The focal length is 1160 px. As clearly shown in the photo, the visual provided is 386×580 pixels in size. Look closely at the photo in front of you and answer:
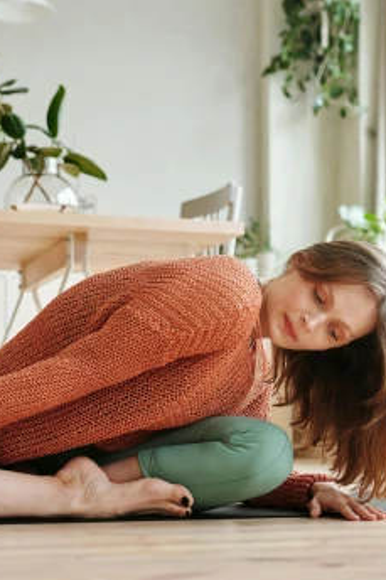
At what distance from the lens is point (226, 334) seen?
5.42ft

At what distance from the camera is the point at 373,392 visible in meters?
1.71

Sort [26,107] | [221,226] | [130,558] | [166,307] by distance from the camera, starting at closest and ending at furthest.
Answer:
[130,558] < [166,307] < [221,226] < [26,107]

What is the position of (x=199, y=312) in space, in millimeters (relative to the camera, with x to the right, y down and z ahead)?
(9, 32, 1623)

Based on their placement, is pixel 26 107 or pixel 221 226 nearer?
pixel 221 226

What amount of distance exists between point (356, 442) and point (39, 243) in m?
1.68

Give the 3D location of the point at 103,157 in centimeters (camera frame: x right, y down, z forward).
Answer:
(-41, -61, 550)

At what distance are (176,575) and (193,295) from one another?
566 mm

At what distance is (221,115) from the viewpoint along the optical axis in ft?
18.6

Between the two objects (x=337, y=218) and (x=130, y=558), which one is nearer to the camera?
(x=130, y=558)

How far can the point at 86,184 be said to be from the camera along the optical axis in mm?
5578

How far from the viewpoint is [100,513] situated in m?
1.73

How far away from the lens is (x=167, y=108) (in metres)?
5.62

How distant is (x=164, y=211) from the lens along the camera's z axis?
556cm

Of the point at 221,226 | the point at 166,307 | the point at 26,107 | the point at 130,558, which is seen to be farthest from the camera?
the point at 26,107

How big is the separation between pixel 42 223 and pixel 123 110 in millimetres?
2690

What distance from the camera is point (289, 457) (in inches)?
71.6

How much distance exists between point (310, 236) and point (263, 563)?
4458 mm

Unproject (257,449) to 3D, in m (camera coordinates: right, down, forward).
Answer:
(0.10, 0.24, 1.76)

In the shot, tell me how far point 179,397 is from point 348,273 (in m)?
0.32

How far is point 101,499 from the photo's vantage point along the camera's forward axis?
5.65ft

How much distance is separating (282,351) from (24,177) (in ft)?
5.75
